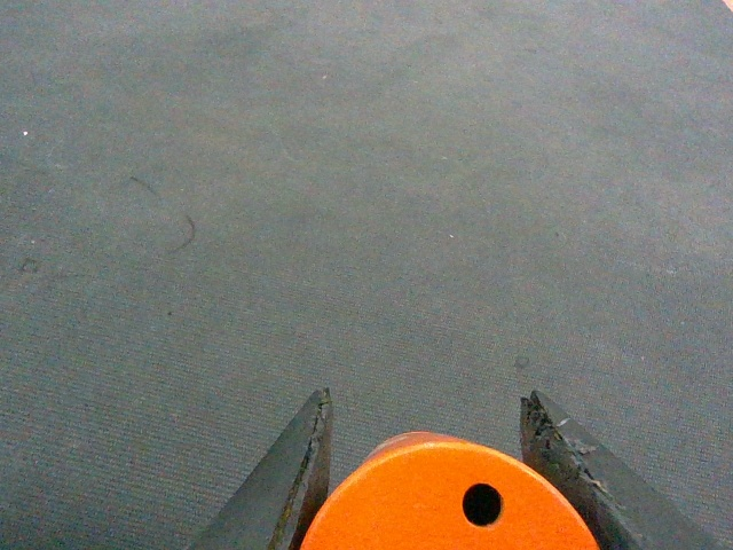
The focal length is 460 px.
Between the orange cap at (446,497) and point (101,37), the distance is 25.3 inches.
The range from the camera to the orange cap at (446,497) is 2.5 inches.
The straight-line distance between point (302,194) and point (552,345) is 8.7 inches.
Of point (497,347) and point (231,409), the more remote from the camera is point (497,347).
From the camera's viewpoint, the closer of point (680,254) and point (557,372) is point (557,372).
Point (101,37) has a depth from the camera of 20.6 inches.
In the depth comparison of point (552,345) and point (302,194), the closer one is point (552,345).
